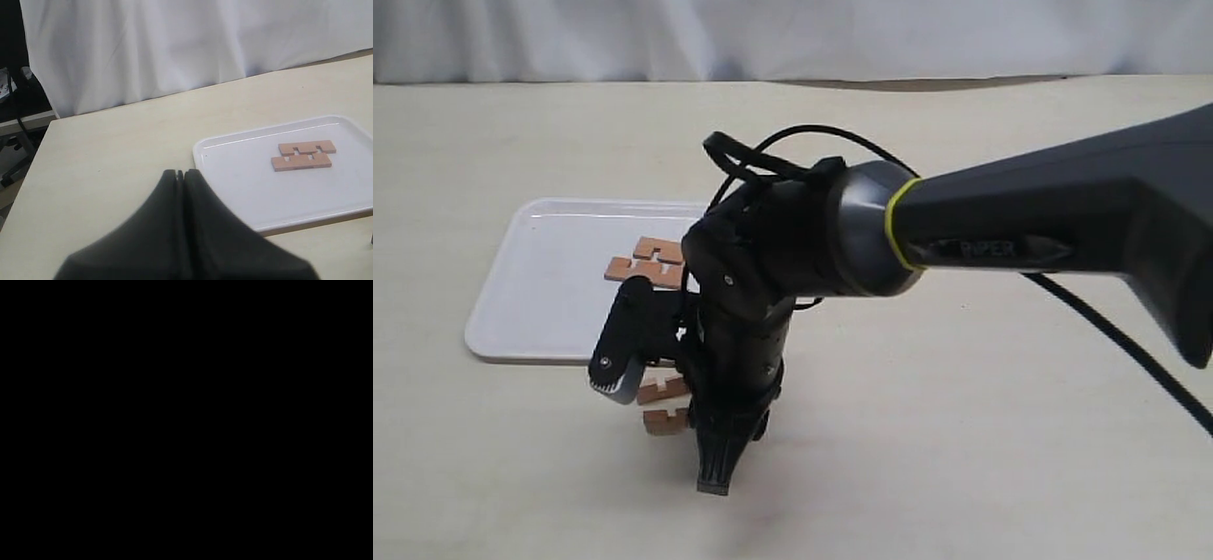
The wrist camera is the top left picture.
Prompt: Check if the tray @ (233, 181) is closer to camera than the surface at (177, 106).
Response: Yes.

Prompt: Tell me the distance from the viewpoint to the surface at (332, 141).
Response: 45.1 cm.

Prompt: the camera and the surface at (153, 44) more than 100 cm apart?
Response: No.

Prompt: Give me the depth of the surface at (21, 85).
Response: 74.0 cm.

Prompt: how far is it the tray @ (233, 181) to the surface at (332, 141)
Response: 18.1 cm.

